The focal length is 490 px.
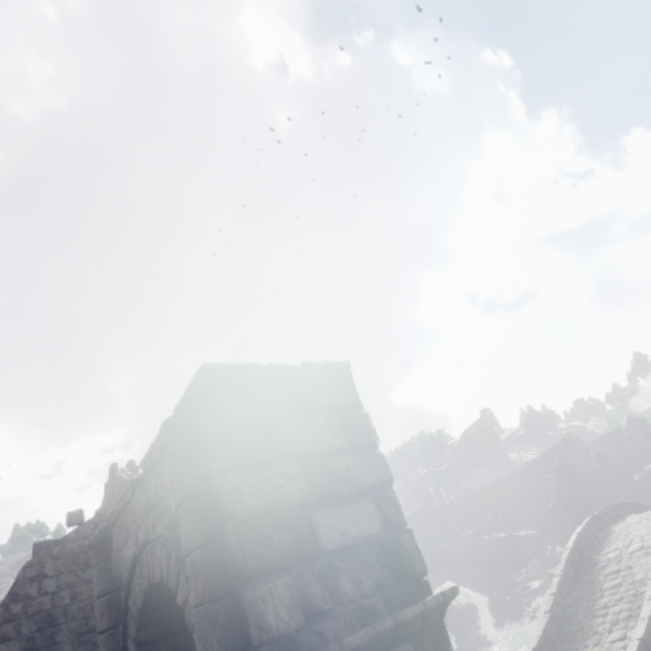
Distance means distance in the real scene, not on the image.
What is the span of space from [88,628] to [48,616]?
106 cm

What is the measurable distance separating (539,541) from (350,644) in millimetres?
38171

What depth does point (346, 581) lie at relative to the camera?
628cm

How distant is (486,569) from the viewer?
133ft

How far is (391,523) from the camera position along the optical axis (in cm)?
707

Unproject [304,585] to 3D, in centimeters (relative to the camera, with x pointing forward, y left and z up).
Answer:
(601, 22, -316)

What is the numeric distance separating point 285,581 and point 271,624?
0.46 metres

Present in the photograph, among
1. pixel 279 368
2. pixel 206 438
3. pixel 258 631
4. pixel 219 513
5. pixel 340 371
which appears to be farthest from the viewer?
pixel 340 371

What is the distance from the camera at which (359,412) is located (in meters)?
7.87

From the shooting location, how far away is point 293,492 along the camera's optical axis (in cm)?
654

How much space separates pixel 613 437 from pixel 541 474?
10.5m

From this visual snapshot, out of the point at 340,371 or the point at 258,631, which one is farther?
the point at 340,371

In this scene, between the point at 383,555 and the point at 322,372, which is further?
the point at 322,372

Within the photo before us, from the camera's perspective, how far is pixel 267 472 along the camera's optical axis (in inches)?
257

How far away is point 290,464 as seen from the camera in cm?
676

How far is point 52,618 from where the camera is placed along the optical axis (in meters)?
14.2

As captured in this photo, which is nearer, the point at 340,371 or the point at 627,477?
the point at 340,371

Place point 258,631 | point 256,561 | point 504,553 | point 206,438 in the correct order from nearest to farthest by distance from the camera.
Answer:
1. point 258,631
2. point 256,561
3. point 206,438
4. point 504,553

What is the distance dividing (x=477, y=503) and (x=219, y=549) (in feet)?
176

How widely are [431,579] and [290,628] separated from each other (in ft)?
151

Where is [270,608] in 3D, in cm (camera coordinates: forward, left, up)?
(564, 58, -320)

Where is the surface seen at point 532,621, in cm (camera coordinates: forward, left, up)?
(2866, -1265, -1810)

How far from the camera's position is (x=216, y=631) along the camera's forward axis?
5941 mm
